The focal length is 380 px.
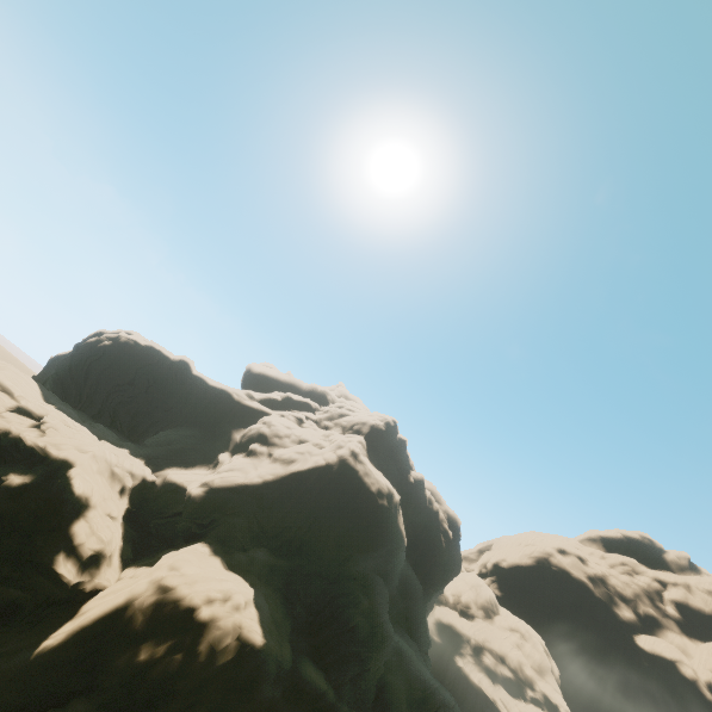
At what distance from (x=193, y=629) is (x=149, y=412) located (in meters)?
31.1

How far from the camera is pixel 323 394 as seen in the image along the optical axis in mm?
66715

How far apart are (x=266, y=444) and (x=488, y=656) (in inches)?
2522

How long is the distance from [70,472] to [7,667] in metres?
9.87

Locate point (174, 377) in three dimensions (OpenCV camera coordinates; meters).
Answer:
(-23.84, 3.01, 50.19)

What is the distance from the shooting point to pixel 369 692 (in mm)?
33582

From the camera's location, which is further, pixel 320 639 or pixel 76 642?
pixel 320 639

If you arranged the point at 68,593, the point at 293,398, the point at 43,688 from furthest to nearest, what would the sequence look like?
the point at 293,398, the point at 68,593, the point at 43,688

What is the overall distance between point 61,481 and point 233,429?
2161cm

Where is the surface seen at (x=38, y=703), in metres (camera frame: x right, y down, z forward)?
(-16.13, 17.71, 19.47)

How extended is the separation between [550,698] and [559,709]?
176cm

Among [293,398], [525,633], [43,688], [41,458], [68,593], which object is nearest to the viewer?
[43,688]

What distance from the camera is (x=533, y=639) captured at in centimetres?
7585

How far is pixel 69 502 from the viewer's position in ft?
77.0

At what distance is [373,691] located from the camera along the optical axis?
34.0 m

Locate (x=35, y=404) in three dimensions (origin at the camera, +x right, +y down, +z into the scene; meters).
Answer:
(-25.35, 3.98, 30.23)

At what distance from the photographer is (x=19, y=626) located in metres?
24.1

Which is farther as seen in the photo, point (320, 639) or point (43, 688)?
point (320, 639)

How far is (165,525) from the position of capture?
3204 cm

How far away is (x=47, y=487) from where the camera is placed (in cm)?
2449

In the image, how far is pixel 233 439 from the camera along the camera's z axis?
44.4m

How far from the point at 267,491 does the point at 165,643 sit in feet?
51.7

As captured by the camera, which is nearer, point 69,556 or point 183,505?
point 69,556
